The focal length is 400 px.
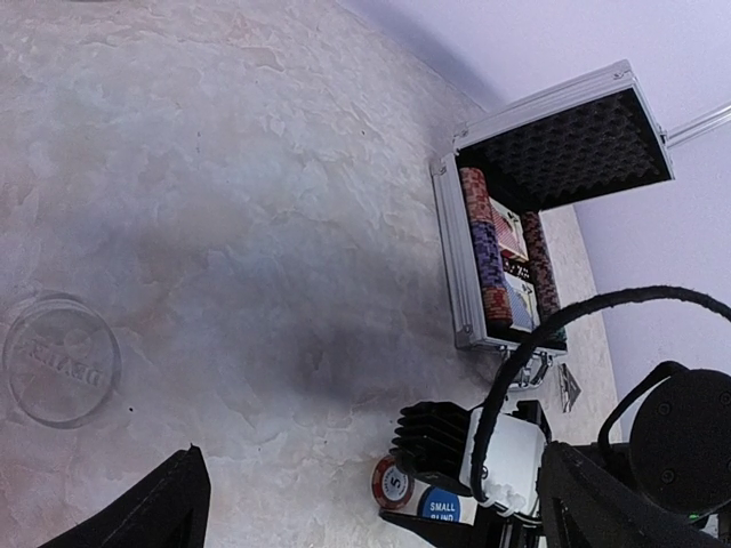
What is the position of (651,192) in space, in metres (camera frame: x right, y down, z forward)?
(0.668, -0.194, 0.771)

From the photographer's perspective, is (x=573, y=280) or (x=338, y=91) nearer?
(x=338, y=91)

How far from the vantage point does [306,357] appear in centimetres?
25.0

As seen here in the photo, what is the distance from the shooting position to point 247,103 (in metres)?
0.285

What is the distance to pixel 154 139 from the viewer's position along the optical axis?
0.222 meters

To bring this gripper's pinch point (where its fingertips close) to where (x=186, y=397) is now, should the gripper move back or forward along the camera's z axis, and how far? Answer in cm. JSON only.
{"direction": "forward", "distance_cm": 9.6}

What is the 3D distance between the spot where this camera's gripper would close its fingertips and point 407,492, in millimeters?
203

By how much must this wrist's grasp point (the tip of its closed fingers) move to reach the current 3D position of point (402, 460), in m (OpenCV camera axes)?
(0.014, 0.028, 0.065)

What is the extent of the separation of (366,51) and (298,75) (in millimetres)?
146

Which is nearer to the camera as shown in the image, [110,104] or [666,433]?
[666,433]

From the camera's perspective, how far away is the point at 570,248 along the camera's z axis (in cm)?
71.9

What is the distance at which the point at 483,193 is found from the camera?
406 mm

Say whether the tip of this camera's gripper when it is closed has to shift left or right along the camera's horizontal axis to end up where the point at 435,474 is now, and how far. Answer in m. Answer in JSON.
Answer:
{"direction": "right", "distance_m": 0.028}

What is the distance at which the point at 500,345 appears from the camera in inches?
14.00

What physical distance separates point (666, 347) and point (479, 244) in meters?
0.633

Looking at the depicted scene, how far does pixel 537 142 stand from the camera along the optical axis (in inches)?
15.66

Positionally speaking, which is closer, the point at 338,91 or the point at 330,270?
the point at 330,270

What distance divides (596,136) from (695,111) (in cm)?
61.4

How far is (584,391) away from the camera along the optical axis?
0.554 m

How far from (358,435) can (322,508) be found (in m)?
0.056

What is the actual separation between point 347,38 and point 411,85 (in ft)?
0.352

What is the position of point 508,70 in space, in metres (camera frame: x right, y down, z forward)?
(0.239, -0.345, 0.592)

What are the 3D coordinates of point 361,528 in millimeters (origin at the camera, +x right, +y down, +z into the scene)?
(-4, 166, 230)

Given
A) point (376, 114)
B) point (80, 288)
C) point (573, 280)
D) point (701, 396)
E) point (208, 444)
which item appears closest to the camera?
point (701, 396)

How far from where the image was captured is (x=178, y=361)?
0.636 ft

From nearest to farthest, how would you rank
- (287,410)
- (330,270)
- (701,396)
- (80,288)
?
(701,396) → (80,288) → (287,410) → (330,270)

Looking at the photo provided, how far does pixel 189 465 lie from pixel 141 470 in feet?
0.362
